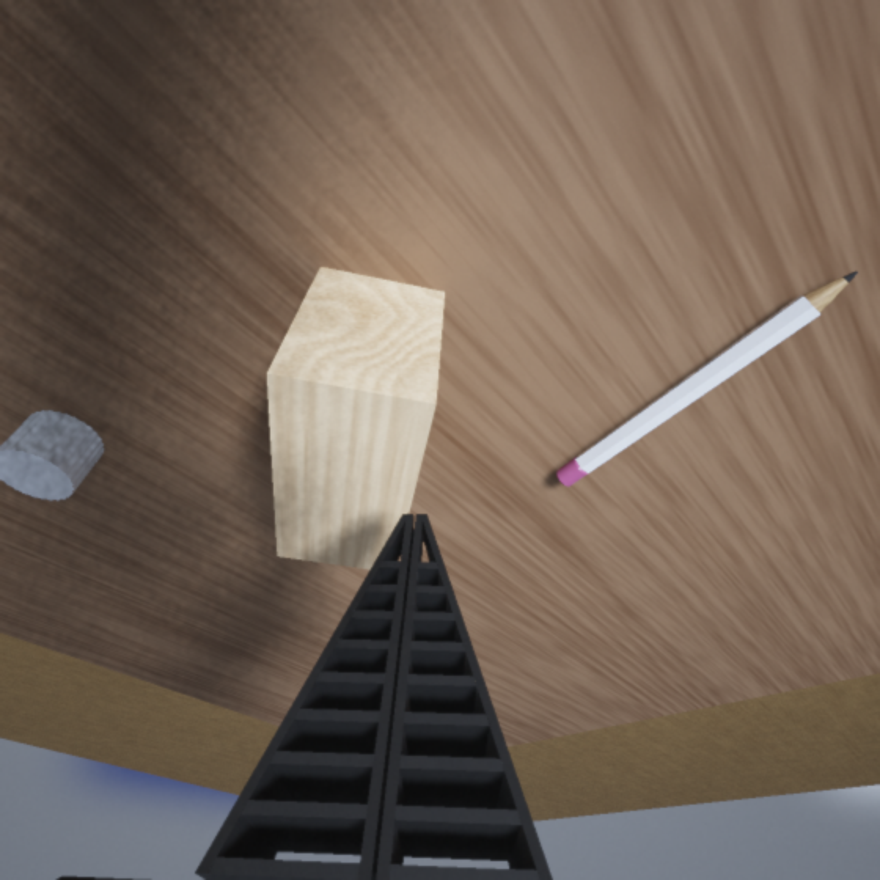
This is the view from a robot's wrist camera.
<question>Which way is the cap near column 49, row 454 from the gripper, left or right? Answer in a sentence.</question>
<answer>Measured against the claw, the cap near column 49, row 454 lies left.</answer>
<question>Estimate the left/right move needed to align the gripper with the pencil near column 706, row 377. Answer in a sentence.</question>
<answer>Measured left/right from the fingertips, the pencil near column 706, row 377 sits 0.105 m right.</answer>
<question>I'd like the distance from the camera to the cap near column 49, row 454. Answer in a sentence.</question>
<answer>The cap near column 49, row 454 has a depth from the camera of 0.213 m.</answer>
